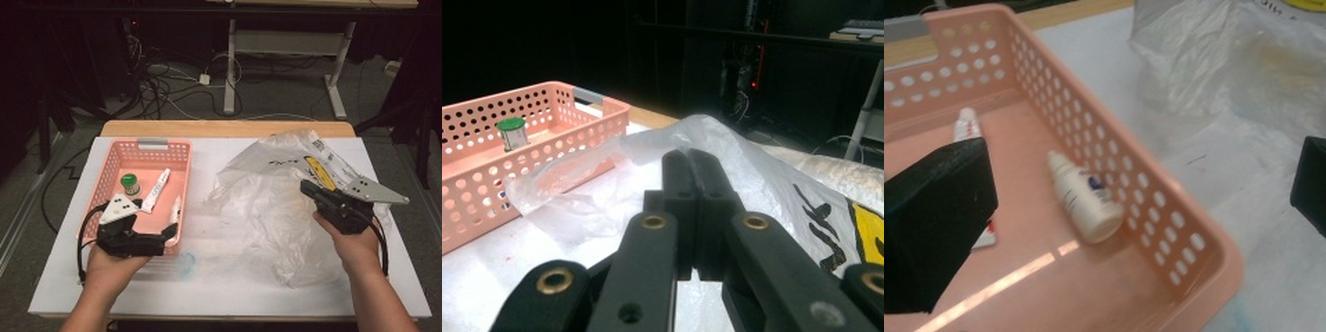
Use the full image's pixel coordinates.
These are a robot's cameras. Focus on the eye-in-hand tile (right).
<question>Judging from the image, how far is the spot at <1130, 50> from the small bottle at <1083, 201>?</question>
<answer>10.1 inches.</answer>
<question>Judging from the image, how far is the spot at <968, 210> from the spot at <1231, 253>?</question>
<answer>4.2 inches.</answer>
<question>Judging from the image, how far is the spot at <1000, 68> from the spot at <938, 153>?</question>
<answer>10.1 inches.</answer>
